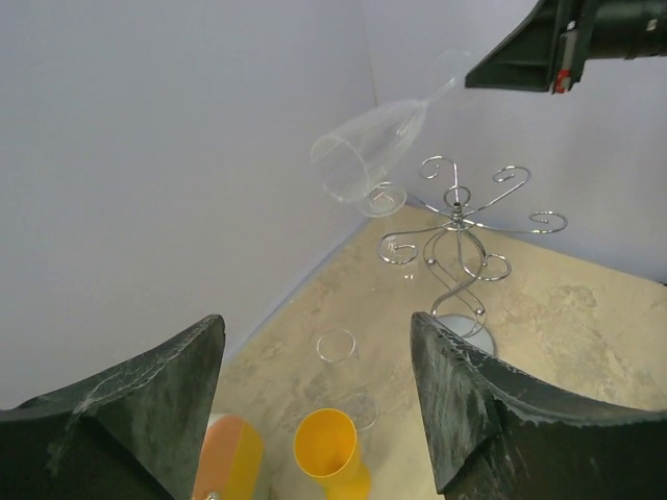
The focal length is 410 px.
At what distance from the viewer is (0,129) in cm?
46.1

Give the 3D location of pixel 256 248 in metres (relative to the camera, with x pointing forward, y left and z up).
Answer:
(0.829, 0.167, 0.010)

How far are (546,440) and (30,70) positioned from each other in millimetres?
612

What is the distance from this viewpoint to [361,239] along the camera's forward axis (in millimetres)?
1027

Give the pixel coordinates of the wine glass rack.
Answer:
[455, 223]

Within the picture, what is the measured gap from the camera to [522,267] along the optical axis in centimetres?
86.5

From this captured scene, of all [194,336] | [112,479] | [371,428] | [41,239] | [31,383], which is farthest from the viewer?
[371,428]

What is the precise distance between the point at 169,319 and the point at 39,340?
7.70 inches

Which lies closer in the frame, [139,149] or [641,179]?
[139,149]

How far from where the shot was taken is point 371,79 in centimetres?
94.7

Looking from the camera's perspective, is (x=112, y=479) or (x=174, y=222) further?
(x=174, y=222)

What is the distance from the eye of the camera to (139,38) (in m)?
0.54

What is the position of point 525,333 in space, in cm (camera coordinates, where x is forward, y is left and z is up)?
(75.0, -34.8, -14.9)

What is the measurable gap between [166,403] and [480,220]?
99.9 cm

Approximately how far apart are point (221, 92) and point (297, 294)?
459 mm

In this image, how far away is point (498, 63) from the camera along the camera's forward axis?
14.96 inches

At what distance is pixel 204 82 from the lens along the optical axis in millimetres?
634

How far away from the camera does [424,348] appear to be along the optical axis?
12.5cm
